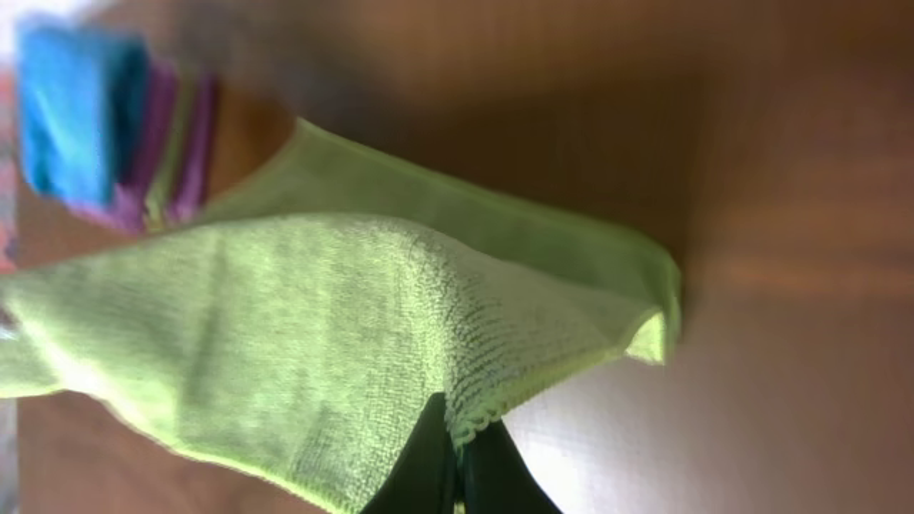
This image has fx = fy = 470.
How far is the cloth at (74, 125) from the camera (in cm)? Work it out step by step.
Real span ~ 15.0 cm
Opposite edges: (66, 202), (86, 29)
Span in pixels = sqrt((86 - 66)**2 + (202 - 29)**2) = 174 px
Distance from the camera = focal length * real span / span in pixels = 470 * 15.0 / 174 = 40.5 cm
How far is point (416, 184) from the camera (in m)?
0.32
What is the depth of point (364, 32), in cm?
35.1
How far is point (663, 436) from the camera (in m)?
0.25
